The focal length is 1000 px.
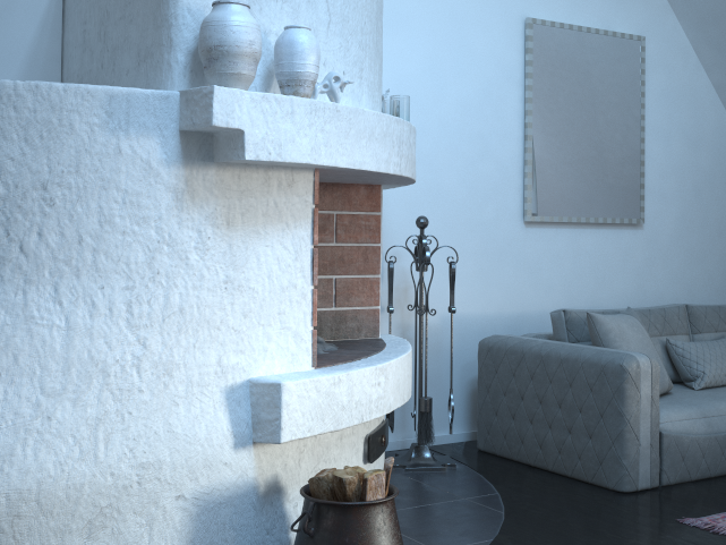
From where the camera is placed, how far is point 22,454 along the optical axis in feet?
9.60

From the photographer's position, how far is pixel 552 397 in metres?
4.86

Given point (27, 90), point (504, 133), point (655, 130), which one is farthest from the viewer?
point (655, 130)

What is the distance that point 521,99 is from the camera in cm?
577

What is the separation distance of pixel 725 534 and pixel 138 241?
8.12 ft

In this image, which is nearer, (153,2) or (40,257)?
(40,257)

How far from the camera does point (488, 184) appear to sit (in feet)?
18.6

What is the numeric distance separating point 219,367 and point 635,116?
3.84 meters

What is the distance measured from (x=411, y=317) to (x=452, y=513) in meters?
1.44

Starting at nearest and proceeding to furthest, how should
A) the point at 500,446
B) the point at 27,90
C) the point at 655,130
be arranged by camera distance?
the point at 27,90, the point at 500,446, the point at 655,130

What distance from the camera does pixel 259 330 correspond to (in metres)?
3.43

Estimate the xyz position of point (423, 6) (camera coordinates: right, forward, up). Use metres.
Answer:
(0.33, 5.39, 1.45)

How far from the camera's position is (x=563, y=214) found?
5.92m

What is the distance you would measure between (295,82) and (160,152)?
1.66 ft

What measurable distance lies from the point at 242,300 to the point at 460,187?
96.0 inches

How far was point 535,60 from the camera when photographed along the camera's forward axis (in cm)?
577

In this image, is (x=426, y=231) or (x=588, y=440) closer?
(x=588, y=440)

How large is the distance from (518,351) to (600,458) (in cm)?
73

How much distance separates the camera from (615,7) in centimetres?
614

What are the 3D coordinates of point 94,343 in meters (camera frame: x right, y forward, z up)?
(-0.81, 3.09, -0.21)

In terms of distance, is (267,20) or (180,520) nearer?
(180,520)

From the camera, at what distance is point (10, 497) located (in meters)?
2.89

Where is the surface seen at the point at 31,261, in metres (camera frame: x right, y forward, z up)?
(-1.00, 3.06, 0.04)
